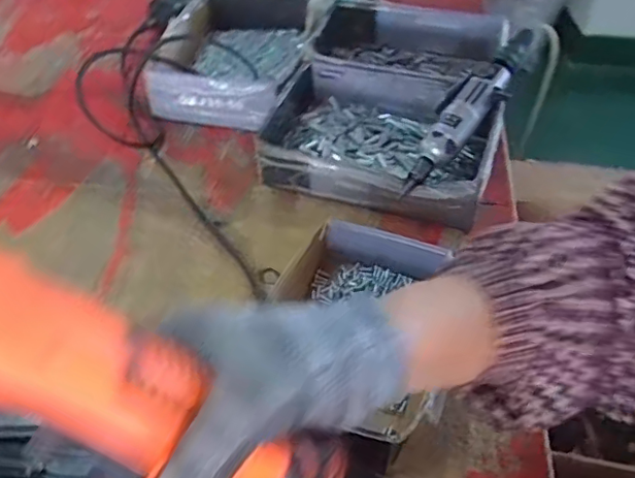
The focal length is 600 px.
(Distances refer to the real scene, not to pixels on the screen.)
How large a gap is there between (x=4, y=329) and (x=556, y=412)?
256mm

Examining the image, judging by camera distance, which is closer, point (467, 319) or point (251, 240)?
point (467, 319)

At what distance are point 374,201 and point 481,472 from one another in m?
0.29

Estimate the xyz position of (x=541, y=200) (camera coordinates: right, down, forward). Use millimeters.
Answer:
(282, -48, 751)

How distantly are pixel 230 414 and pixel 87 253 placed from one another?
44.0 cm

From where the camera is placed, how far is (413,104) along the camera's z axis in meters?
0.73

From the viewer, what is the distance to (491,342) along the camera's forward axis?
0.28 metres

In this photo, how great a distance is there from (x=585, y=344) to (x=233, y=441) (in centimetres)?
18.1

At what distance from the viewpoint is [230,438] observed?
207 mm

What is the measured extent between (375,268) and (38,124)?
47.1cm

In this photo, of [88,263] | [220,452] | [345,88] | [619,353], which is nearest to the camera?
[220,452]

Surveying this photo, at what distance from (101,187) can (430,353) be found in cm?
50.5

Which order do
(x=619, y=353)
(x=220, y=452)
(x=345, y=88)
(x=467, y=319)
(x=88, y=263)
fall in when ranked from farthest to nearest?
1. (x=345, y=88)
2. (x=88, y=263)
3. (x=619, y=353)
4. (x=467, y=319)
5. (x=220, y=452)

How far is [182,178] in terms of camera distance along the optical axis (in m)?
0.69

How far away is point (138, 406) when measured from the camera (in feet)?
0.68

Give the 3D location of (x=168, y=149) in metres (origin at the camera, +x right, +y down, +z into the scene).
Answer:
(-0.180, -0.109, 0.725)

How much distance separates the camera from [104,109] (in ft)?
2.58

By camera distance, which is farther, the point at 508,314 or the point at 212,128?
the point at 212,128

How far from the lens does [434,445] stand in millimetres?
464

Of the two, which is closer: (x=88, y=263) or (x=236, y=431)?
(x=236, y=431)

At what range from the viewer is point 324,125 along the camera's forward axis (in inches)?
28.83

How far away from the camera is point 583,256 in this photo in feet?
0.98

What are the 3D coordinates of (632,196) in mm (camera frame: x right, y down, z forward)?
(179, -24, 339)
